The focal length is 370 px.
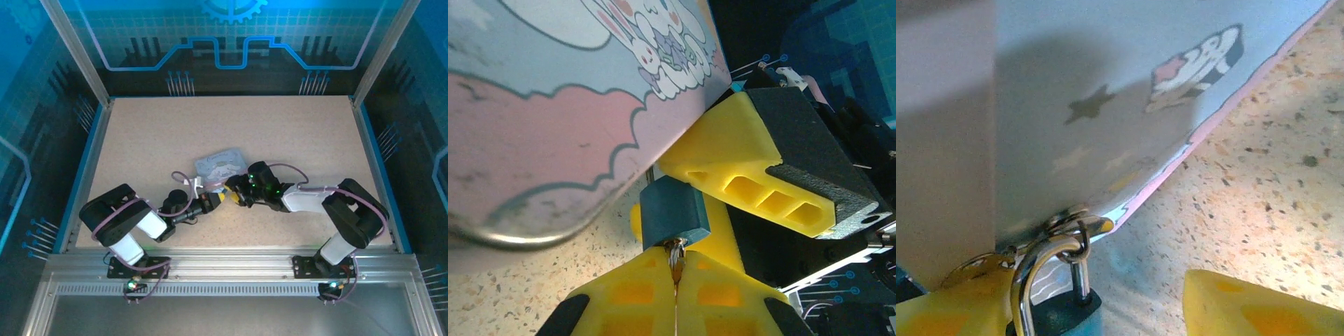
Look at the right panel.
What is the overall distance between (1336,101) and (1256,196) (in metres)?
0.040

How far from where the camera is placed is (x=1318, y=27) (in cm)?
7.8

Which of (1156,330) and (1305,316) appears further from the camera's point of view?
(1156,330)

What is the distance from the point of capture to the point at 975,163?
5.6cm

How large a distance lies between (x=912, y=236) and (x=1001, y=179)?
0.058 feet

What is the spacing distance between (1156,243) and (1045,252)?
0.329ft

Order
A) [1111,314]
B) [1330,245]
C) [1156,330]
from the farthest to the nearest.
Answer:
[1111,314] > [1156,330] > [1330,245]

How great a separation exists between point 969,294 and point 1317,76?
90 millimetres

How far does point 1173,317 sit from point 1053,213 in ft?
0.467

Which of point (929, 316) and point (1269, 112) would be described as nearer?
point (929, 316)

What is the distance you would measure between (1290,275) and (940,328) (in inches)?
4.05

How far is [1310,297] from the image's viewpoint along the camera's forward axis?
0.118m

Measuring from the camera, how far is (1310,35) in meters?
0.080

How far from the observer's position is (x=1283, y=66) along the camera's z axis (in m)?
0.088

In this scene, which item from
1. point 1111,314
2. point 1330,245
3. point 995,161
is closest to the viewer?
point 995,161

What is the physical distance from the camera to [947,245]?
0.069 metres

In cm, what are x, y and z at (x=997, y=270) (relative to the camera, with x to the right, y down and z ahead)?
(-2.9, 2.5, 8.7)

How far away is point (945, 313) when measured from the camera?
0.069 meters

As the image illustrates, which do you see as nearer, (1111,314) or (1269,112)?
(1269,112)

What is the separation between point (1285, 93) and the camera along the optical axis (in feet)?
0.299

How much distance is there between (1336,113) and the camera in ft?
0.277

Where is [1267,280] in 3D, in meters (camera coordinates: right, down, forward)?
(0.050, 0.039, 0.130)

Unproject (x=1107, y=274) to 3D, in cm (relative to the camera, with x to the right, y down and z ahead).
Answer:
(-0.9, 7.3, 25.3)
